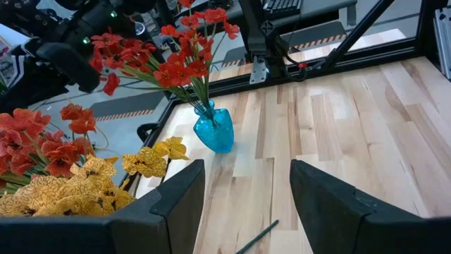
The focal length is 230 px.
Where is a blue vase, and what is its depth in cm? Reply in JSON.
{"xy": [213, 126], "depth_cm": 50.0}
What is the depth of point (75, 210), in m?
0.14
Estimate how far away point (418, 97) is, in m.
0.47
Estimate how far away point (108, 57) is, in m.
0.32
